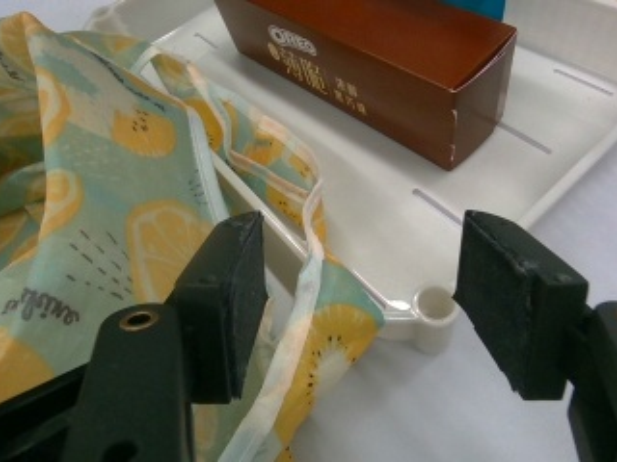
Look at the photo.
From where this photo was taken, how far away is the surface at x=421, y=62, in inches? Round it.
7 inches
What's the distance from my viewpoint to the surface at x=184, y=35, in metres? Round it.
0.33 metres
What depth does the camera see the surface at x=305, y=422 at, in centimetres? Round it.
16 centimetres
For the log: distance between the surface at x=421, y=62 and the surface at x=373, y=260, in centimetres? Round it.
9 centimetres
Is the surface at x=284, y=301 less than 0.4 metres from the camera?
Yes
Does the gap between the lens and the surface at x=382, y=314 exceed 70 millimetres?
Yes
